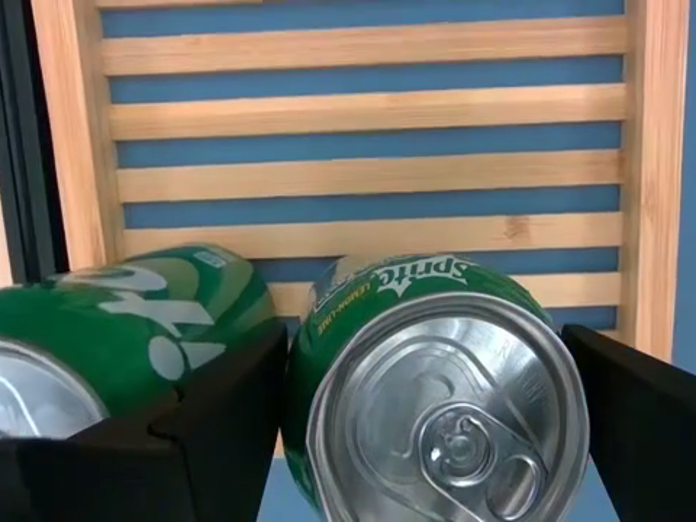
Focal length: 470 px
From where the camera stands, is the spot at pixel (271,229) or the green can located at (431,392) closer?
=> Should be the green can located at (431,392).
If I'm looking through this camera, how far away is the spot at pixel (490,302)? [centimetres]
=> It's roughly 7.9 cm from the lens.
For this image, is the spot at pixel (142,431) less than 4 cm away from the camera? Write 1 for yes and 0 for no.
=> 0
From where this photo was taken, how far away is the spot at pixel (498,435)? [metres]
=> Its depth is about 0.079 m.
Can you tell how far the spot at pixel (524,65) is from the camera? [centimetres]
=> I'd estimate 18.0 cm.
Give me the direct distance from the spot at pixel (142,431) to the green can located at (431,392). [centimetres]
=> About 4.4 cm apart.
